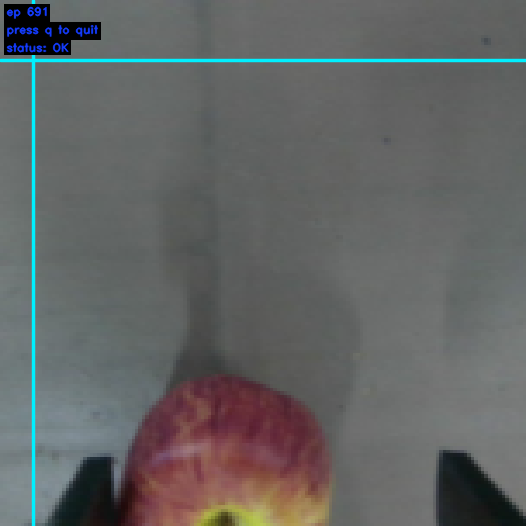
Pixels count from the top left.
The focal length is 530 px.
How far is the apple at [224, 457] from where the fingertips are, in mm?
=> 28
